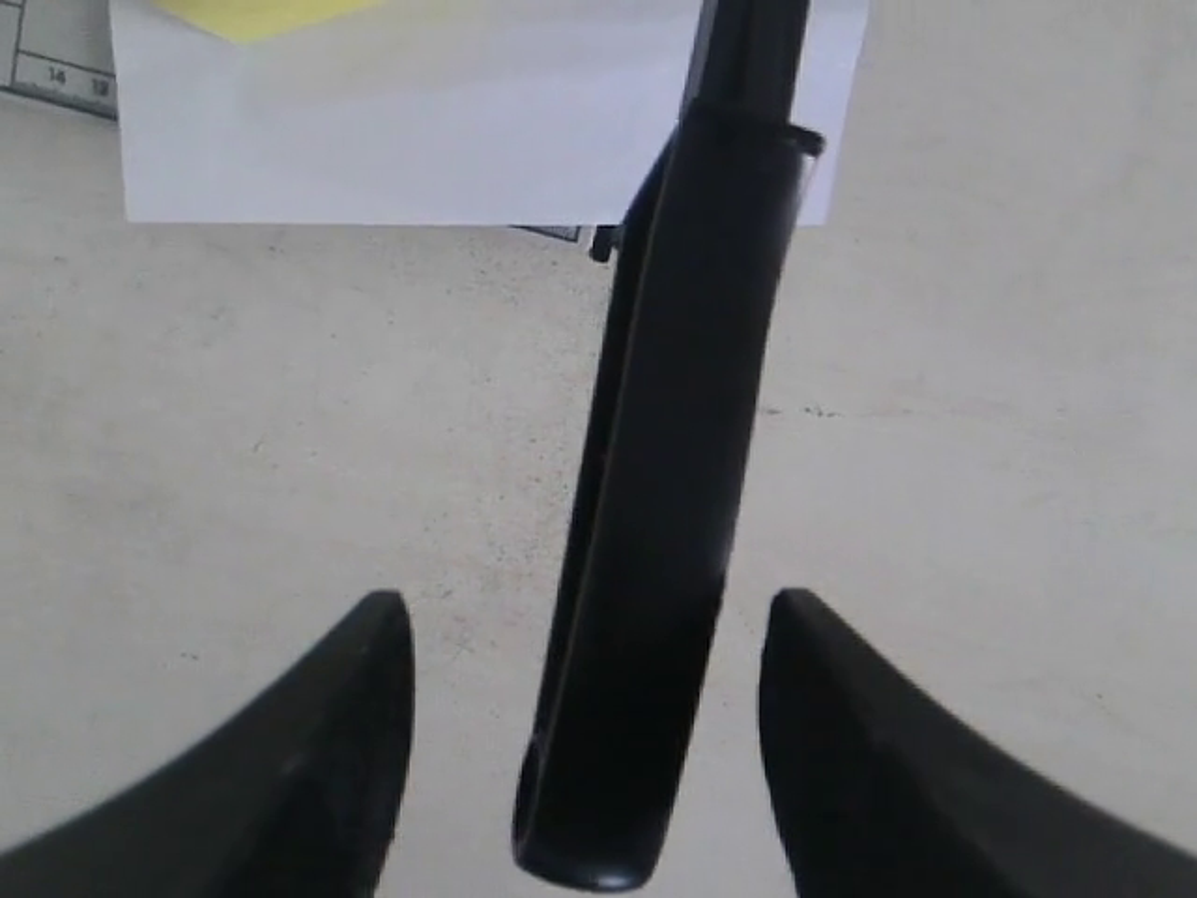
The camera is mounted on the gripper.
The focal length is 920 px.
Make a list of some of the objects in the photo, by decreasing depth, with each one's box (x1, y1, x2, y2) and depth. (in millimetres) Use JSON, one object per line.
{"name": "white paper", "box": [112, 0, 868, 224], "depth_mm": 231}
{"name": "black plastic handle", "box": [514, 99, 815, 891], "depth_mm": 114}

